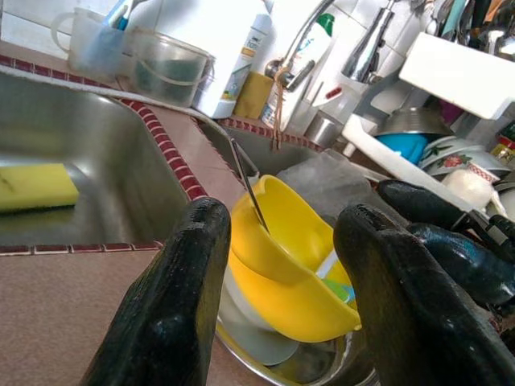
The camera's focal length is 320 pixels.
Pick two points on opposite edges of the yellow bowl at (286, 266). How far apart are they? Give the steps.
Actual span ≈ 9.8 cm
Endpoints: (260, 180), (310, 342)
Apparent span = sqrt((310 - 260)^2 + (342 - 180)^2) = 170 px
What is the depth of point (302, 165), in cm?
73.5
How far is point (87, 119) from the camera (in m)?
0.465
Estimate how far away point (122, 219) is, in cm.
46.2
